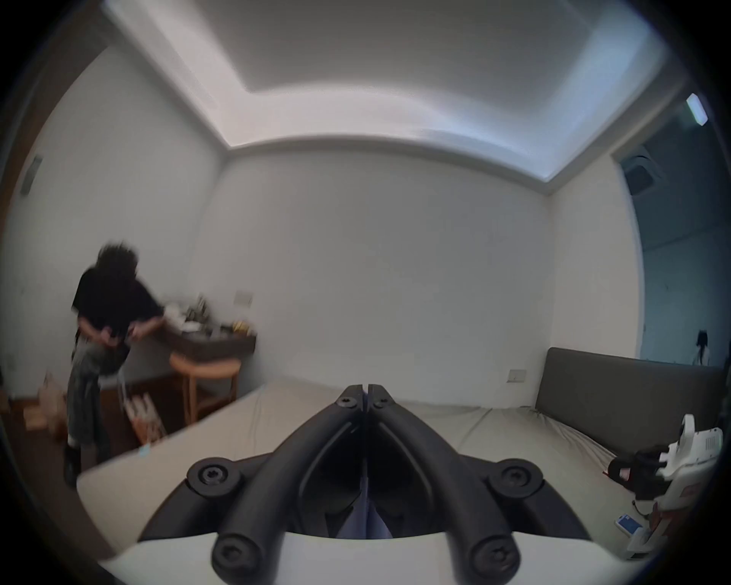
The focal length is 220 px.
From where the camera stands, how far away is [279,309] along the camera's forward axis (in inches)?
59.55

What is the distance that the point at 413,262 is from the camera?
146.4 cm

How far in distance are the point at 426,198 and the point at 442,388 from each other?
1394 mm

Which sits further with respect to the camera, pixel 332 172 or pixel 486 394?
pixel 332 172

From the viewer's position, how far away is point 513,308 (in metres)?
1.368

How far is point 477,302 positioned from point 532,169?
1403 millimetres

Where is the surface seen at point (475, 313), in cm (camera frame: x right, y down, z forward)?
(77.1, 13.9, 139.2)

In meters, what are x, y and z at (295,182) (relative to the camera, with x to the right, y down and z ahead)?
(-0.595, -0.939, 1.611)

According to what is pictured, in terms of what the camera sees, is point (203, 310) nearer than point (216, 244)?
Yes

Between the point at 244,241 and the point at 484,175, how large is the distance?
6.880 ft

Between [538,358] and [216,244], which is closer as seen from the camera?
[538,358]

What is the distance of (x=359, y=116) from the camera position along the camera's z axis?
1496 mm

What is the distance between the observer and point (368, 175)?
155.9 centimetres

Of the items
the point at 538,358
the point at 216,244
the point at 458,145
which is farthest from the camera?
the point at 216,244

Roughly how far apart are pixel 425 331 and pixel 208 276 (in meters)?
1.873

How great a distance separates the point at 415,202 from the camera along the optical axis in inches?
59.26

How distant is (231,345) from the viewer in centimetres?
120.3

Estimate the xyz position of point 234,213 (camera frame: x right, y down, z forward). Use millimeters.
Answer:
(-1190, -725, 1642)

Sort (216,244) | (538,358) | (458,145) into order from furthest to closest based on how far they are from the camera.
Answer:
(216,244), (458,145), (538,358)

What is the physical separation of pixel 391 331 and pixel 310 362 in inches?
24.04

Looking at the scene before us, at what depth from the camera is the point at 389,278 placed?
1467 millimetres

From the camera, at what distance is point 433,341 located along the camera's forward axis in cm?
139.9

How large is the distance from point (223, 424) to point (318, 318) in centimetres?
93.4
